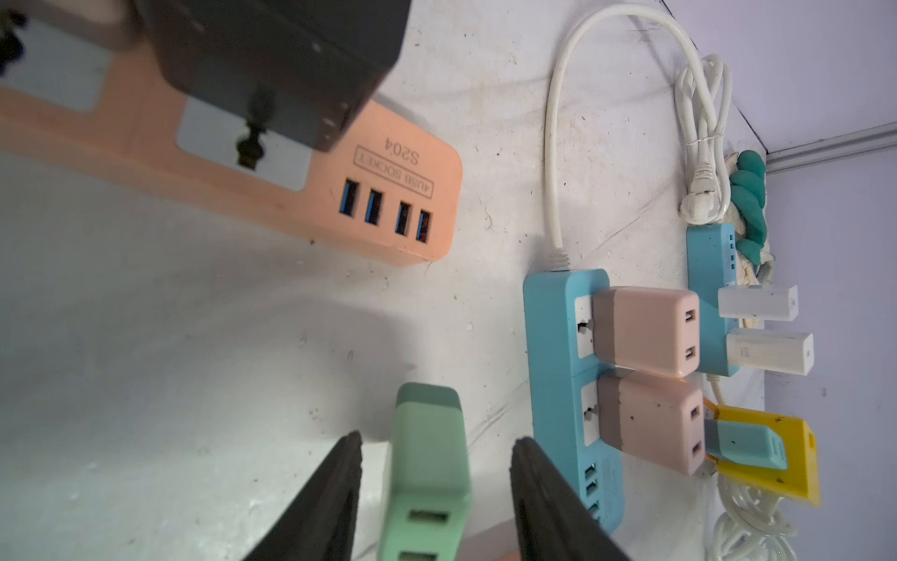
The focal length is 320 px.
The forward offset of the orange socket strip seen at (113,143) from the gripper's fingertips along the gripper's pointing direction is 2.2 cm.
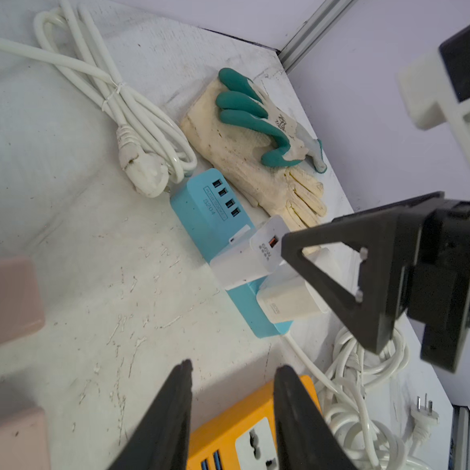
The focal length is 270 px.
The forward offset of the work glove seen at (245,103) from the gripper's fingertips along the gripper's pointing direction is 30.7 cm.
